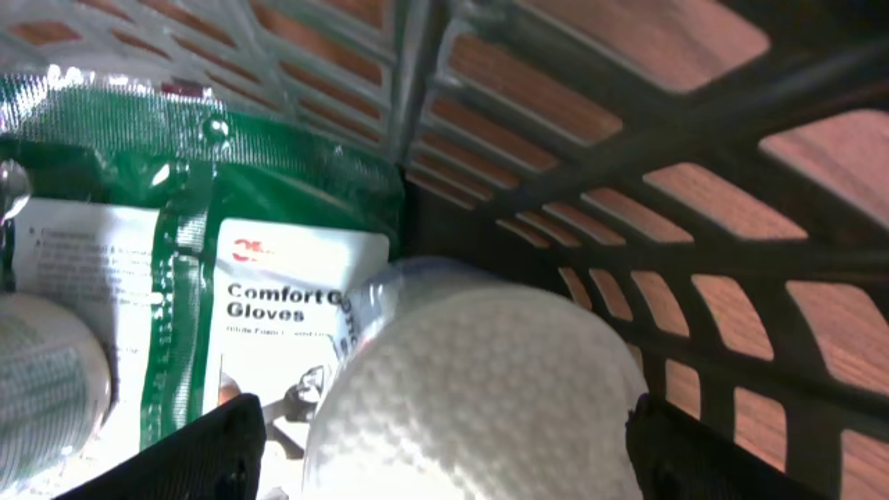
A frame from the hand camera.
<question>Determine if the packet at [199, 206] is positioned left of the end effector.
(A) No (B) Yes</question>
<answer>(B)</answer>
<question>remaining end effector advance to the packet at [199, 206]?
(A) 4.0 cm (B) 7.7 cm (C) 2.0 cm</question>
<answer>(B)</answer>
